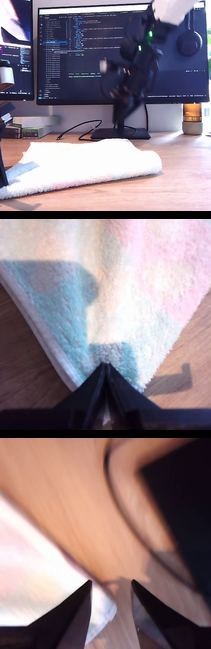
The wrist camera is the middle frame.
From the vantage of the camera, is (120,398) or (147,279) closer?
(120,398)

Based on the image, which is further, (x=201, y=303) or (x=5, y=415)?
(x=201, y=303)

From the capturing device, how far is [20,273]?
11.3 cm

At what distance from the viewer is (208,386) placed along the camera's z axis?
141 millimetres

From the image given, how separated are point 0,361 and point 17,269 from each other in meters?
0.054

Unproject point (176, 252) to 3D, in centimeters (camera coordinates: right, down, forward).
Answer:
(4.8, -4.9, 13.8)

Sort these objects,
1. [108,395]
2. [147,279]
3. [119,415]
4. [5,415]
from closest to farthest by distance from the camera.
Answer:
1. [5,415]
2. [119,415]
3. [108,395]
4. [147,279]

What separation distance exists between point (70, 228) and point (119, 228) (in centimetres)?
3.1

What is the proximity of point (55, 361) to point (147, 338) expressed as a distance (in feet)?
0.191

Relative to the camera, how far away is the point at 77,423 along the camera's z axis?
6.0 cm

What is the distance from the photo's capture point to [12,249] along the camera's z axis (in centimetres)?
11.4

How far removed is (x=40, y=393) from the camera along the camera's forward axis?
4.53 inches

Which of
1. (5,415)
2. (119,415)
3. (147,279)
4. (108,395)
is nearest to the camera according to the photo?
(5,415)

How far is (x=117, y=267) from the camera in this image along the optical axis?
0.127 meters

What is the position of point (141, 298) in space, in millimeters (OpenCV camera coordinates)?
(23, -17, 129)

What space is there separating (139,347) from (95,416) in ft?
0.168

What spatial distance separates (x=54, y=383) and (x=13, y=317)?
4.5cm

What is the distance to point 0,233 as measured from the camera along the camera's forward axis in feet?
0.371

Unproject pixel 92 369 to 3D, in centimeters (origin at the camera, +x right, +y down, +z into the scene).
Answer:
(-0.8, 2.6, 11.6)

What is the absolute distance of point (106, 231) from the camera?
12.8 centimetres

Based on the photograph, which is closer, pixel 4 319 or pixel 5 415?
pixel 5 415

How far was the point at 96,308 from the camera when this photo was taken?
0.401 ft

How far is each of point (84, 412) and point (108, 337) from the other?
5.5 cm
